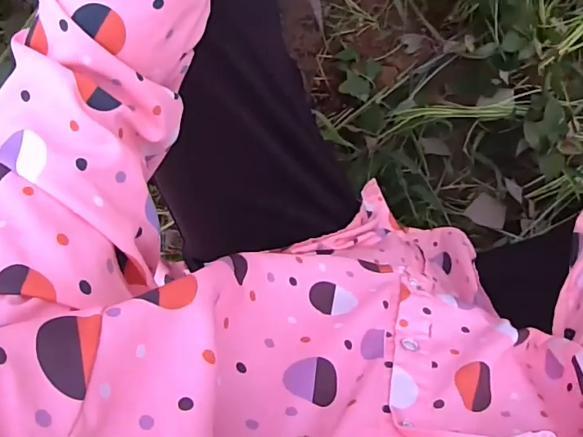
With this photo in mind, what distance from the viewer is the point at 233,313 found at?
252 millimetres

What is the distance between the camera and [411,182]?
67.7 centimetres

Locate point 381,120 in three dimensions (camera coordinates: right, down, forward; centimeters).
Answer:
(12.2, -13.2, 66.4)

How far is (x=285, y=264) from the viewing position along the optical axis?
31.5cm

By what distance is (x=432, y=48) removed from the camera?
679 mm

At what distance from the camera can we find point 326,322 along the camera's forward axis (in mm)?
294

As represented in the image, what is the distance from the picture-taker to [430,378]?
258mm

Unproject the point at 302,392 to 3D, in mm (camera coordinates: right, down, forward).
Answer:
(1, 85, 237)

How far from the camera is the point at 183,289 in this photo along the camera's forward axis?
7.75 inches

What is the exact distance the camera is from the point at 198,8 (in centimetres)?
25.1

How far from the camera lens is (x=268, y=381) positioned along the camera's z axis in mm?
241
